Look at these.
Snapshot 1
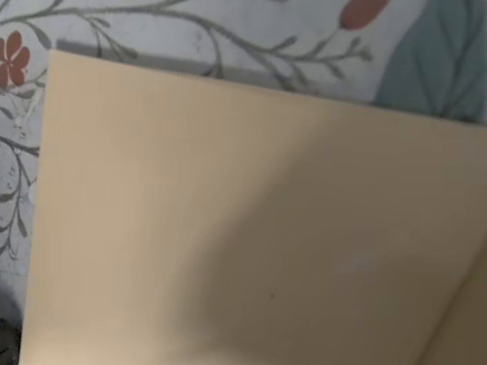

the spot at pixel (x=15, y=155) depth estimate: 13.3 centimeters
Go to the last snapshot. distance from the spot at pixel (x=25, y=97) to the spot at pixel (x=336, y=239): 9.2 centimeters
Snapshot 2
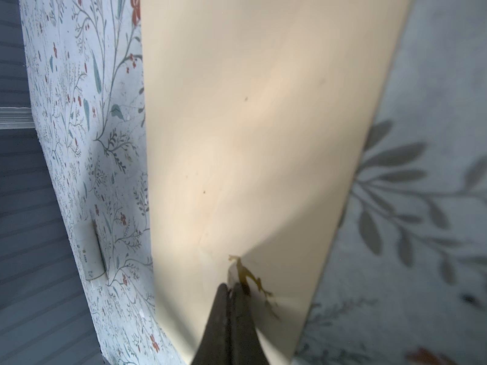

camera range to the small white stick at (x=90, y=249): 28.4 centimeters
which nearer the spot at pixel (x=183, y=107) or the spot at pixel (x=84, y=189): the spot at pixel (x=183, y=107)
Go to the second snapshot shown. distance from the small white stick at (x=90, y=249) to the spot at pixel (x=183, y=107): 29.9 centimeters
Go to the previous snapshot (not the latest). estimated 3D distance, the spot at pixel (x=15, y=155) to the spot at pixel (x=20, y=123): 0.9 centimeters
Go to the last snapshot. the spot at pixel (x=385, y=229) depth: 5.4 centimeters
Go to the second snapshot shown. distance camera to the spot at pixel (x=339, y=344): 6.9 centimeters
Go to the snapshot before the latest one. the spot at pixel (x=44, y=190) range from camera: 13.0 centimeters
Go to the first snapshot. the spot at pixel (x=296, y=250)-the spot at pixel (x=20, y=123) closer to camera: the spot at pixel (x=296, y=250)
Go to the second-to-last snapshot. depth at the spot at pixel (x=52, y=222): 12.9 centimeters
